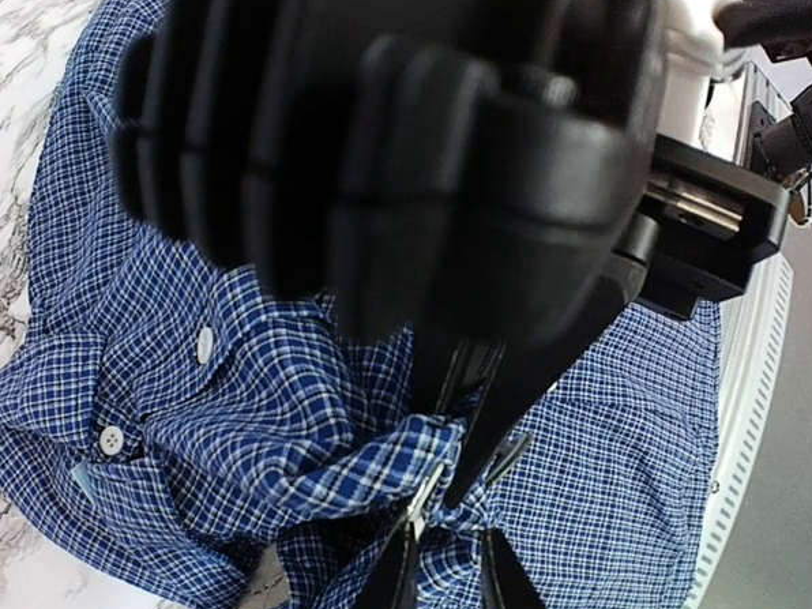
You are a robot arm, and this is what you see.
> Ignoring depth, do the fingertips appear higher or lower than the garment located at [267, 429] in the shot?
lower
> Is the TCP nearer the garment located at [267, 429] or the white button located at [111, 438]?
the garment
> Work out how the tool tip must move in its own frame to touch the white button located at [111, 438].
left 143 mm / down 27 mm / forward 55 mm
